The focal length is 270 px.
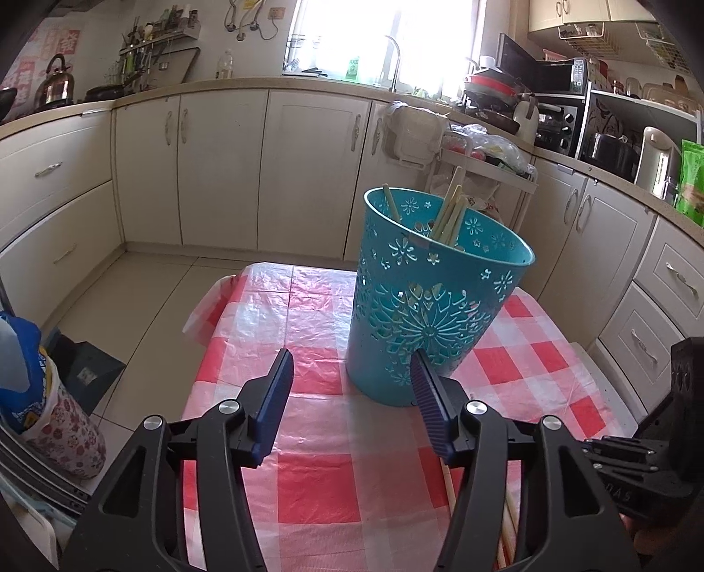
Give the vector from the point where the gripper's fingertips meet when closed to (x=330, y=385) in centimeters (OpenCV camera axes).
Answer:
(-1.8, 5.4, 10.2)

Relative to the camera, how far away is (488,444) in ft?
0.19

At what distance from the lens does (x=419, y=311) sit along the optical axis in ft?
0.52

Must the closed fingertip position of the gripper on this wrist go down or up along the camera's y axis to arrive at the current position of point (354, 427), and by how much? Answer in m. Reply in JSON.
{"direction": "down", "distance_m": 0.080}

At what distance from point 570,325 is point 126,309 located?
1624mm

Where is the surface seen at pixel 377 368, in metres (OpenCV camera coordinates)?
(0.022, 0.064, 0.204)

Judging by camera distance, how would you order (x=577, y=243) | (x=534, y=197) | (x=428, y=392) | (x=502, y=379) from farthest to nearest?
(x=534, y=197), (x=577, y=243), (x=502, y=379), (x=428, y=392)

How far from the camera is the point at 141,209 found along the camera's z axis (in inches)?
36.74

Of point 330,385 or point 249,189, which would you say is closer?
point 330,385

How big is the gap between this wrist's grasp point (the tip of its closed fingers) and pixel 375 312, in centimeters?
5.6

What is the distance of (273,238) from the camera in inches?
43.22

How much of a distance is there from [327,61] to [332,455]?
1.68 metres

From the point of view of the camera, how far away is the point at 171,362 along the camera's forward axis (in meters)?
0.66

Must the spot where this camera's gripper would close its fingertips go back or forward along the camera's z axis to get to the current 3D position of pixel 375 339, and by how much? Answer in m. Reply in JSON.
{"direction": "forward", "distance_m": 0.060}

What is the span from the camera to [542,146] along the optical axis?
38.18 inches

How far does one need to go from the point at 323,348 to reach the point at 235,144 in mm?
925

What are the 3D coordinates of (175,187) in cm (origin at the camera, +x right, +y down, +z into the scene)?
(-73.2, -41.3, 91.0)

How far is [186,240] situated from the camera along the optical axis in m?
1.06

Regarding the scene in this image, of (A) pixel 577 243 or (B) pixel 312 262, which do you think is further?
(B) pixel 312 262

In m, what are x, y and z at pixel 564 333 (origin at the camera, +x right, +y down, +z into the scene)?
(0.779, 0.172, 0.745)

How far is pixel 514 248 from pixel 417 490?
0.20 m

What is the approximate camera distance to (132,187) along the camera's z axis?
863 mm

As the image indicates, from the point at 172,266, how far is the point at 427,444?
3.984 ft

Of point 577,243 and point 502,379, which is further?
point 577,243

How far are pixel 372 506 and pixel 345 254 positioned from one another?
1.06 m

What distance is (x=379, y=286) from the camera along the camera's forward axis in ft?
0.56

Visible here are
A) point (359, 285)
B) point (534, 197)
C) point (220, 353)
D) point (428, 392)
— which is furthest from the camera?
point (534, 197)
